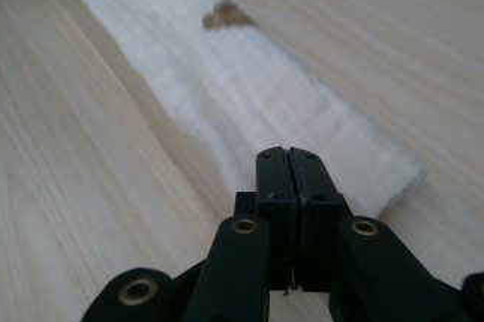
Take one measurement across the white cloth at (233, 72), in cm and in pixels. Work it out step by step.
Physical size ~ 6.1 cm
Edges: (186, 130), (264, 35)
Size in pixels = sqrt((264 - 186)**2 + (130 - 35)**2) = 123 px
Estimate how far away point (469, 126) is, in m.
0.152
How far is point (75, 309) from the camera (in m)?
0.122
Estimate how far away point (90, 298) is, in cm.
12.4
